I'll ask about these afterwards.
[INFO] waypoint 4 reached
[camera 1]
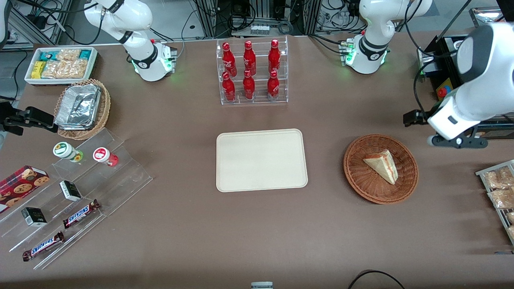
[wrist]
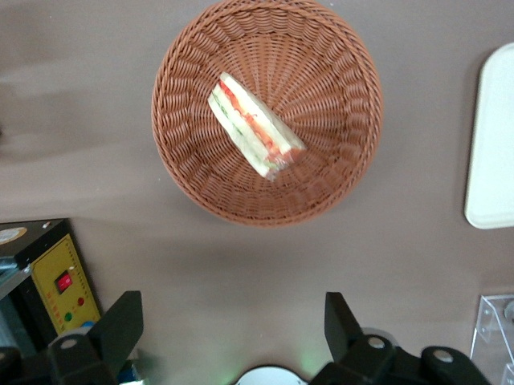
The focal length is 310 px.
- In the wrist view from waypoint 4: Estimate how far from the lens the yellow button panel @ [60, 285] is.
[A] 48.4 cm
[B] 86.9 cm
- A
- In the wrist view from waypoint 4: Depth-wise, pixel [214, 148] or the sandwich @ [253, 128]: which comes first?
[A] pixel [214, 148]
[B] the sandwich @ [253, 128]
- B
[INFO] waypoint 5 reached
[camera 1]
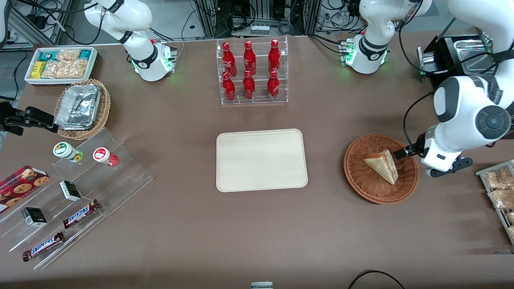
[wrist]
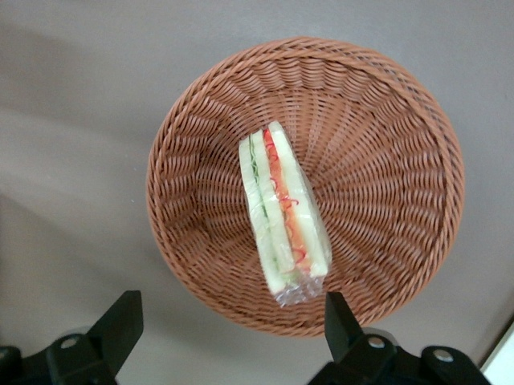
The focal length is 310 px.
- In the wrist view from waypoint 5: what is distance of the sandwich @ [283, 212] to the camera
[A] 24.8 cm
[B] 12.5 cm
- A
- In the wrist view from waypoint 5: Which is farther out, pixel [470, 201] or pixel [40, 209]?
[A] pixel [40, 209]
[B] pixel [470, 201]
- A
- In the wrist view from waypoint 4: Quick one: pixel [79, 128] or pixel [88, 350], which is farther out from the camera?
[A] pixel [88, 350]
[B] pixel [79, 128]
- B
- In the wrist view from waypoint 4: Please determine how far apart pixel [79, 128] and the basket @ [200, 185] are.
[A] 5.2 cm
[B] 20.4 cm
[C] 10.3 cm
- B
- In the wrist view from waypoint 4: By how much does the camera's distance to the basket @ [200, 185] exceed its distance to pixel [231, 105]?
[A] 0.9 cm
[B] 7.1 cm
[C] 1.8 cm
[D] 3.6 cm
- B
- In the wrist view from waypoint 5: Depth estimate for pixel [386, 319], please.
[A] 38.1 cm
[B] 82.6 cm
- A
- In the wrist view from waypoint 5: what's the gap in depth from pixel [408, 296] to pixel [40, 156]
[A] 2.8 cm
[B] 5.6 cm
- B
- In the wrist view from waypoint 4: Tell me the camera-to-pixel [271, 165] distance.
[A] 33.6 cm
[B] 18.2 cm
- A
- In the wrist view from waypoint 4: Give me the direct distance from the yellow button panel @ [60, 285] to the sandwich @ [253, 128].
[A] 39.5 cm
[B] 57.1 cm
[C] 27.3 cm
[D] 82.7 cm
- A
